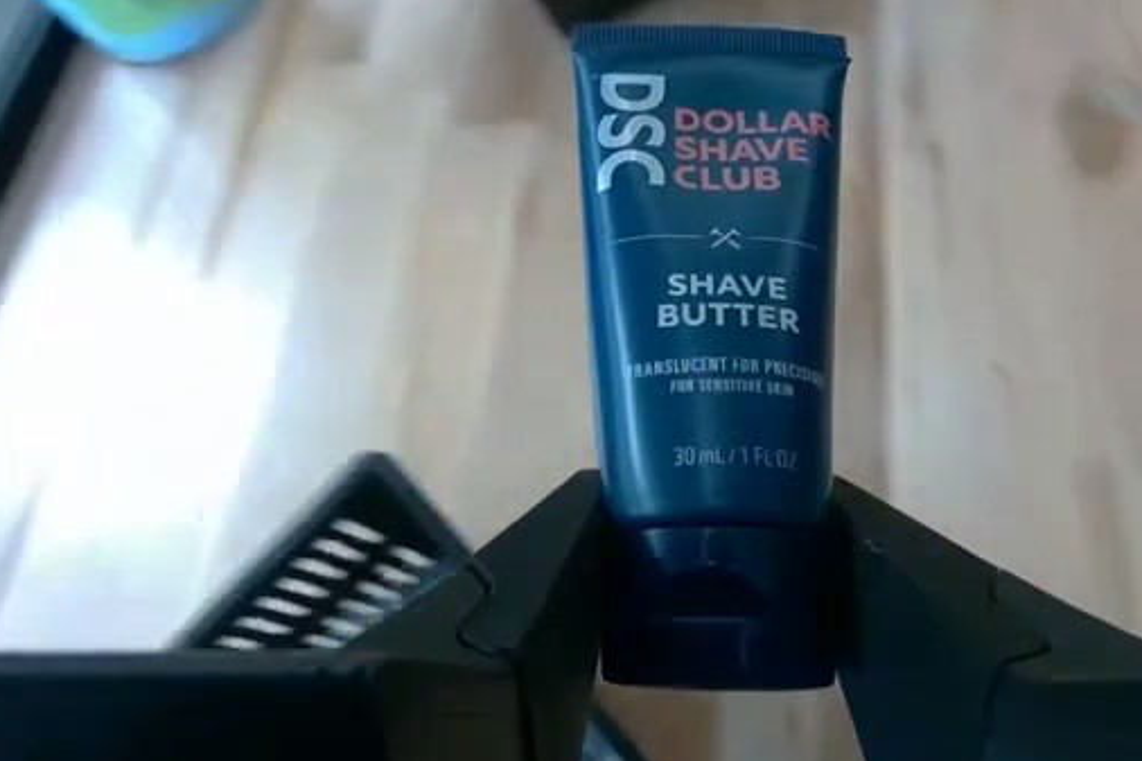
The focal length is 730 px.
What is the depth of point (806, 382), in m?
0.10
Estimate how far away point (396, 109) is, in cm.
31.4
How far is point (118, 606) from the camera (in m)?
0.25
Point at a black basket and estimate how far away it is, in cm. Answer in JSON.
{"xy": [373, 547], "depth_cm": 19.7}
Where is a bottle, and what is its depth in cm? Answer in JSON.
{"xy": [147, 21], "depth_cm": 34.1}
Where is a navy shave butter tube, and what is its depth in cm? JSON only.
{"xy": [709, 102], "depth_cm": 10.9}
